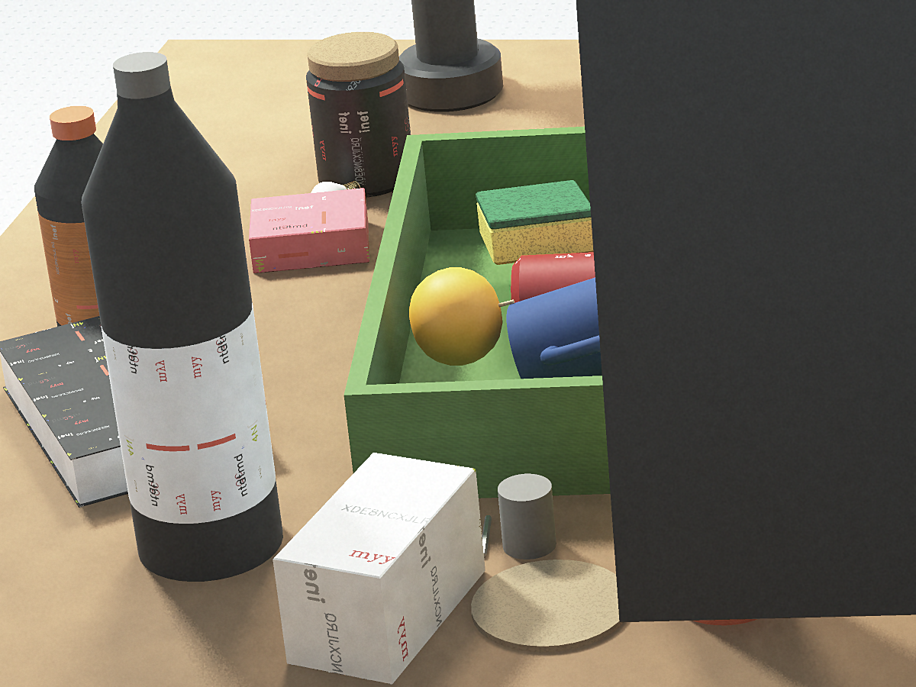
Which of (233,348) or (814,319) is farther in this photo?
(233,348)

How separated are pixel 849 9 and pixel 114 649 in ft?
1.950

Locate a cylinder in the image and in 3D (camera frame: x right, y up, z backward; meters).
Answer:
[527,516], at (0.040, -0.101, -1.598)

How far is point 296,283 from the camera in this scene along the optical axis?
6.477ft

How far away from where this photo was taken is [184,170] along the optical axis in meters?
1.521

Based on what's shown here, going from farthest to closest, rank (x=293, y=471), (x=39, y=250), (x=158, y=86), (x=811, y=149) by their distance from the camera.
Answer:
1. (x=39, y=250)
2. (x=293, y=471)
3. (x=158, y=86)
4. (x=811, y=149)

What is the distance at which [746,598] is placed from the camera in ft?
4.515

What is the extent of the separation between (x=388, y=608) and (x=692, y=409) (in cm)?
24.7

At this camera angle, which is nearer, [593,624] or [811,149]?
[811,149]

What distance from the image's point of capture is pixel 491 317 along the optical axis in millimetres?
1743

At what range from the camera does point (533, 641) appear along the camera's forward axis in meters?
1.526

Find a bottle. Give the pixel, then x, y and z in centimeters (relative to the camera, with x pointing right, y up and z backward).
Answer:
(180, 337), at (-15.6, 0.3, -154.8)

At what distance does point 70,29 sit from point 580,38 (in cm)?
324.0

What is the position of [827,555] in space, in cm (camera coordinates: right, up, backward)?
(18.3, -10.5, -136.1)

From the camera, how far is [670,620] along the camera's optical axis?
1.386 metres

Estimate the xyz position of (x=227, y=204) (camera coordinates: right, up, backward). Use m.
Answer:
(-0.129, 0.078, -1.539)

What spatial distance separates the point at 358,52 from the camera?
2.067 meters

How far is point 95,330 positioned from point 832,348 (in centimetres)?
69.0

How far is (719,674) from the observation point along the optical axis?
1.489 m
